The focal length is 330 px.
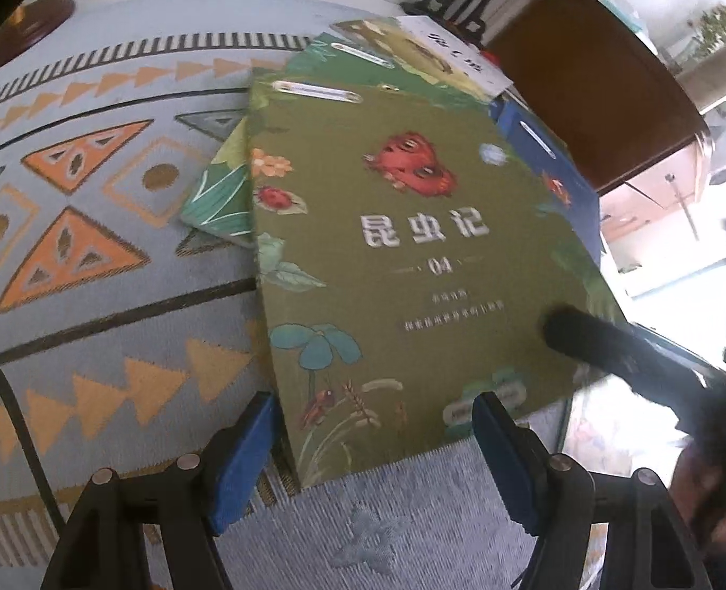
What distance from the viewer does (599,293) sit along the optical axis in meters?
0.133

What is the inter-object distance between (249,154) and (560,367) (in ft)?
0.578

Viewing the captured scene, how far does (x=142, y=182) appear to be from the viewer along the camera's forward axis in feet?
0.397

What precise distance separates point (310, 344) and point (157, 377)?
0.062 metres

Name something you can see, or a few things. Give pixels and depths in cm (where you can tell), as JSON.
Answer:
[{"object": "olive-green book", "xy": [405, 274], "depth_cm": 14.2}, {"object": "patterned rug", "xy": [86, 221]}]

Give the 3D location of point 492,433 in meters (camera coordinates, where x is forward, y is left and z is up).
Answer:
(0.089, -0.040, -0.043)

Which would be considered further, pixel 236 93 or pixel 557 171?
pixel 557 171

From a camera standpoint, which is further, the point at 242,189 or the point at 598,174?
the point at 598,174

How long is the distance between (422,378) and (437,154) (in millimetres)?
133

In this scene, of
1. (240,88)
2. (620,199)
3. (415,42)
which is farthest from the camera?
(620,199)

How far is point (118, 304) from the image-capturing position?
0.337 feet

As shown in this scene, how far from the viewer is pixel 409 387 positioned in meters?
0.123

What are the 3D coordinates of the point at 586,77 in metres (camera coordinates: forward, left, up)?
(0.331, -0.342, 0.348)

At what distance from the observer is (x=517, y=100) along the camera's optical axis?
14.05 inches

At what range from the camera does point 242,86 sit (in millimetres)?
164

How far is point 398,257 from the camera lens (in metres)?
0.145

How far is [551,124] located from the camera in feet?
1.365

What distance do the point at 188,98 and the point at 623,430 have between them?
45.3 cm
